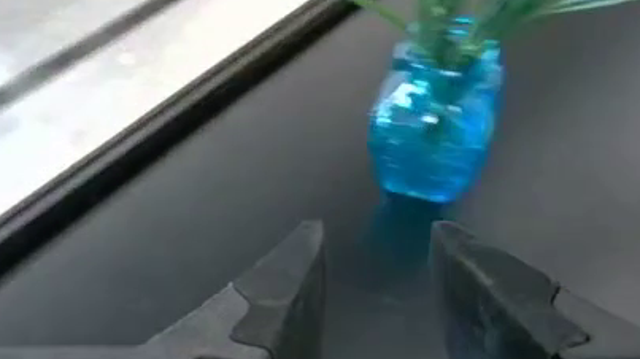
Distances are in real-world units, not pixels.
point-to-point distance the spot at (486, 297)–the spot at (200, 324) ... 41 millimeters
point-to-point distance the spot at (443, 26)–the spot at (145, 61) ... 1491 millimeters
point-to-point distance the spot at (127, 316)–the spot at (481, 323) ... 293 millimeters
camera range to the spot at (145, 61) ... 1573 millimeters
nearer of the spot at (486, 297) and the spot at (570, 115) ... the spot at (486, 297)
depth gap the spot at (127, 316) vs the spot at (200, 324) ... 262 millimeters
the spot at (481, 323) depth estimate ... 79 millimeters
